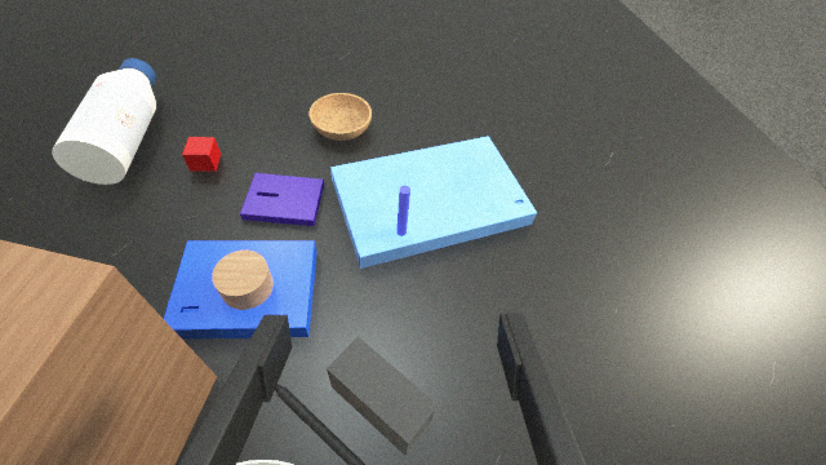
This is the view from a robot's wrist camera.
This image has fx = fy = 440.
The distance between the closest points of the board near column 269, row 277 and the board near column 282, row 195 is 2.6 cm.
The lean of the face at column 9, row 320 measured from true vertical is 90 degrees.
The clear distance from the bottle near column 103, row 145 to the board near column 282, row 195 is 10.2 cm.
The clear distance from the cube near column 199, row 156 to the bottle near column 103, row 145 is 4.2 cm.
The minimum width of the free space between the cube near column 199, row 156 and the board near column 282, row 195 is 3.8 cm.
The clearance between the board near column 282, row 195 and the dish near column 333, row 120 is 5.2 cm.
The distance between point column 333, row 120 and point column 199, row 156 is 13.2 cm.
